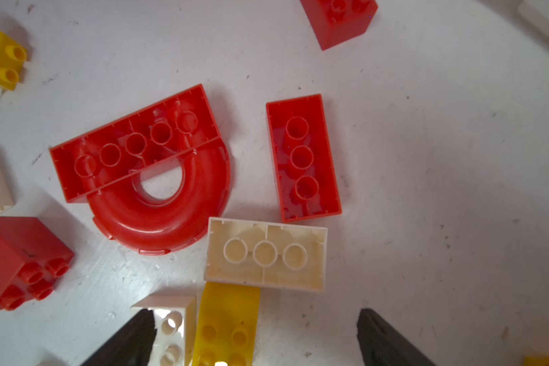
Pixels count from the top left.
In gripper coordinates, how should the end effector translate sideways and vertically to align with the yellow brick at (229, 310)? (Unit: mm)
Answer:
You'd move 15 mm left and 22 mm down.
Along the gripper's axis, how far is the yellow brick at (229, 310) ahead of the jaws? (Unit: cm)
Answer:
2.2 cm ahead.
